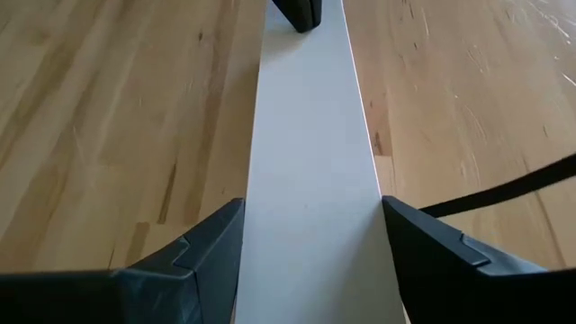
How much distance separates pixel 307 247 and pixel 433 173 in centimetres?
14.0

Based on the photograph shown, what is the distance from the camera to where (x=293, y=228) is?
9.7cm

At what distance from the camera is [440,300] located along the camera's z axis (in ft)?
0.23

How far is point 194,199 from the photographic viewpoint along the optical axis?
19.9 centimetres

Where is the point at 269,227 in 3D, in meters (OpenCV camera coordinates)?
(-0.006, 0.021, 0.097)

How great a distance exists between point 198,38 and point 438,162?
22.9 centimetres

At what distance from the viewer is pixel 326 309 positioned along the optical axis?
8.3cm

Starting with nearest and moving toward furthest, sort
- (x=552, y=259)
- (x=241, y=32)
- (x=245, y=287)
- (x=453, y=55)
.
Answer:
1. (x=245, y=287)
2. (x=552, y=259)
3. (x=453, y=55)
4. (x=241, y=32)

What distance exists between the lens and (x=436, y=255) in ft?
0.23

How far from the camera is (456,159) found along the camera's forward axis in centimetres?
20.0

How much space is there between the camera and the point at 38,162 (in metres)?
0.22

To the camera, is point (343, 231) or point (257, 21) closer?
point (343, 231)

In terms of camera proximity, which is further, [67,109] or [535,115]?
[67,109]

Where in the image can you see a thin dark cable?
(504,191)

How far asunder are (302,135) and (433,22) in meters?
0.22

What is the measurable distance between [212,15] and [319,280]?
27.5cm

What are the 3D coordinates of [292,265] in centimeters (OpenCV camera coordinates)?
(0.1, 3.2, 9.0)

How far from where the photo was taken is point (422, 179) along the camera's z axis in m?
0.20
